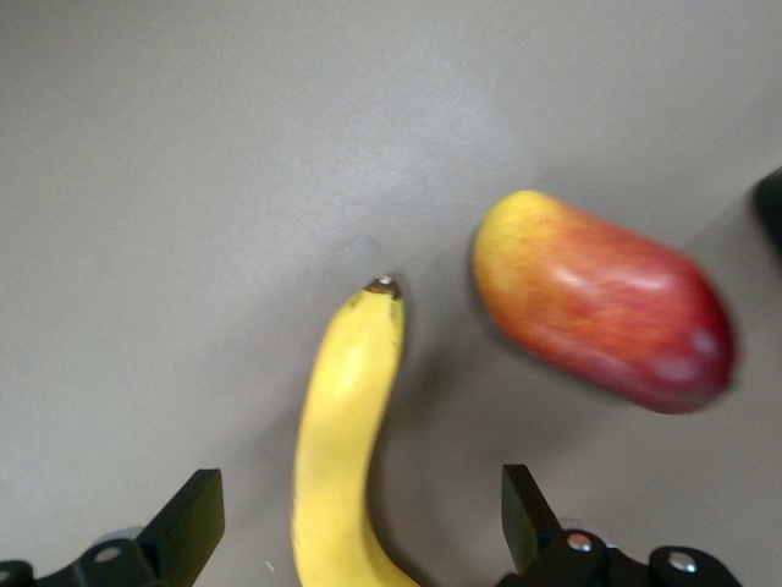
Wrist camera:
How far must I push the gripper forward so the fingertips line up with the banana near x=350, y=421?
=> 3.4cm
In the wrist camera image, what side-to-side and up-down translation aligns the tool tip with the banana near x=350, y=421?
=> 0.8cm left; 0.8cm up
